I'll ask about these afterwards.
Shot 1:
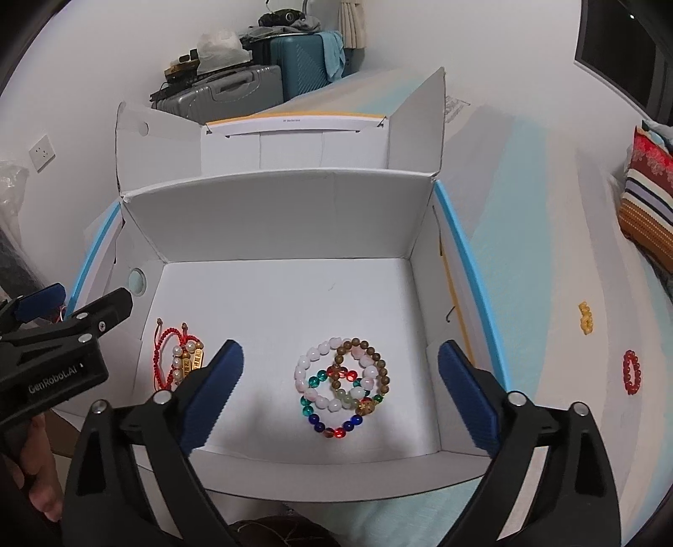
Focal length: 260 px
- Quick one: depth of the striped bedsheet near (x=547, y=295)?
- 0.288 m.
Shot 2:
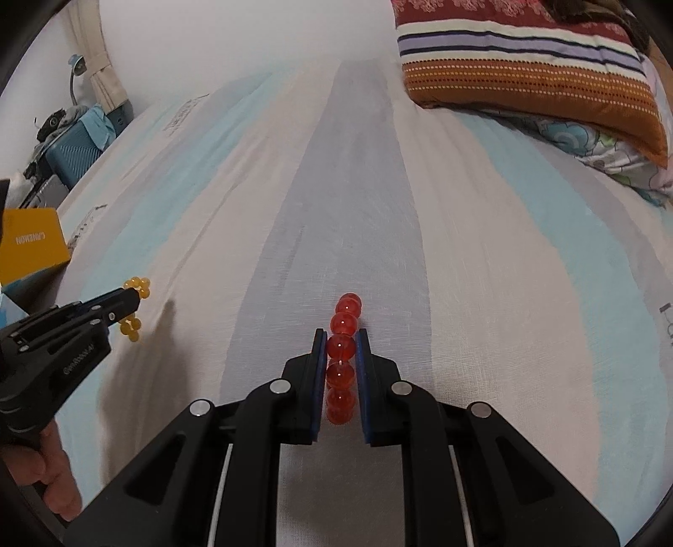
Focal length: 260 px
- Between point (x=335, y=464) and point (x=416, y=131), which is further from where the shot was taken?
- Point (x=416, y=131).
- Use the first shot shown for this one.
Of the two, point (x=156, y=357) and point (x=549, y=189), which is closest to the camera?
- Point (x=156, y=357).
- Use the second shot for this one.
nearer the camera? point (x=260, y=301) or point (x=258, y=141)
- Point (x=260, y=301).
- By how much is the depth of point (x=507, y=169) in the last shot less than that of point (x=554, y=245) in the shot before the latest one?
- 0.054 m.
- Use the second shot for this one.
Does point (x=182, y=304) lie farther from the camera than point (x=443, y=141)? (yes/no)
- No.
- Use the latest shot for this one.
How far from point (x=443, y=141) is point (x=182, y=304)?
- 0.427 m.
